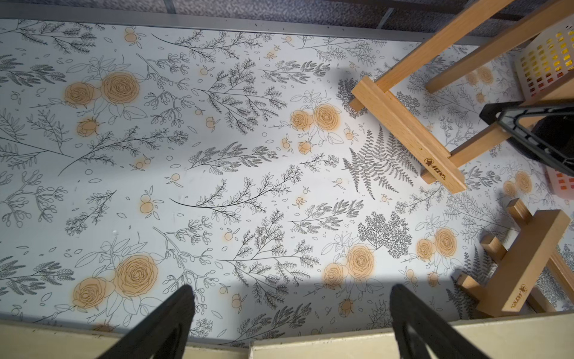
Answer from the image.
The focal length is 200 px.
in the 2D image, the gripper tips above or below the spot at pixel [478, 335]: Above
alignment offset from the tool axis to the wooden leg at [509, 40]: Right by 27 cm; up by 12 cm
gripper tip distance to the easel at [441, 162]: 25 cm
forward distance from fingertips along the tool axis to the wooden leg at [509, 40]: 23 cm
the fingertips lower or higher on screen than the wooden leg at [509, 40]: Lower
